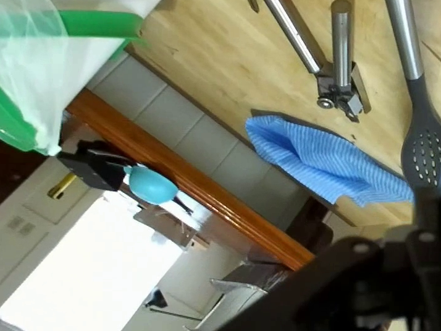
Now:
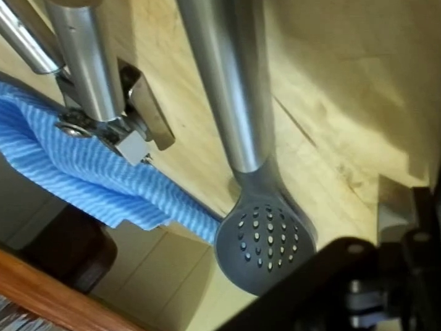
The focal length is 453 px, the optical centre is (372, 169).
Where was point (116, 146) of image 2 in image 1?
[348, 103]
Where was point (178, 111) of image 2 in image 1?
[373, 82]
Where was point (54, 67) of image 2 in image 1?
[317, 68]
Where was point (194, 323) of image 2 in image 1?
hidden
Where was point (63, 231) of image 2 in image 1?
[298, 227]
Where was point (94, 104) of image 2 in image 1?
[340, 72]
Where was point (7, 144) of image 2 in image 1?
[275, 152]
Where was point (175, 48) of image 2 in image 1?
[373, 36]
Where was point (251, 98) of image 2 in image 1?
[412, 31]
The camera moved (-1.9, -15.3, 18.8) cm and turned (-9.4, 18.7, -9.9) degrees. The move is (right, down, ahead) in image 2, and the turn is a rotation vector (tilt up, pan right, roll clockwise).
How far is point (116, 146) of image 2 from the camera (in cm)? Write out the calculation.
In image 1: (348, 103)
Lens distortion: small
With the camera's turn undone = (348, 103) rotated by (9.4, -18.7, 9.9) degrees = (208, -1)
Parallax in y = -1 - 146 = -147 px
Pixels from centre = -1 - 169 = -170 px
Depth = (focal length * move down - pixels from centre * move ahead) / parallax = (453 * (-15.3) - (-170) * 18.8) / (-147) = (-6930.9 - (-3196)) / (-147) = -3734.9 / (-147) = 25.4 cm
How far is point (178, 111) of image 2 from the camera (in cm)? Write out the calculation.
In image 1: (373, 82)
Lens distortion: small
With the camera's turn undone = (373, 82) rotated by (9.4, -18.7, 9.9) degrees = (240, -17)
Parallax in y = -17 - 111 = -128 px
Pixels from centre = -17 - 169 = -186 px
Depth = (focal length * move down - pixels from centre * move ahead) / parallax = (453 * (-15.3) - (-186) * 18.8) / (-128) = (-6930.9 - (-3496.8)) / (-128) = -3434.1 / (-128) = 26.8 cm
